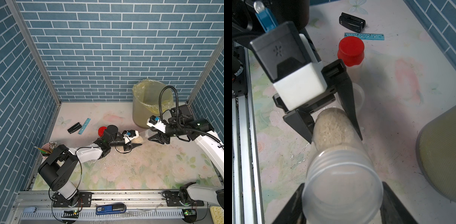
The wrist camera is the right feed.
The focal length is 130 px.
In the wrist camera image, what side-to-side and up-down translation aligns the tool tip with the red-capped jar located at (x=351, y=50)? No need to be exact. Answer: 0.03 metres right and 0.08 metres up, then it's aligned.
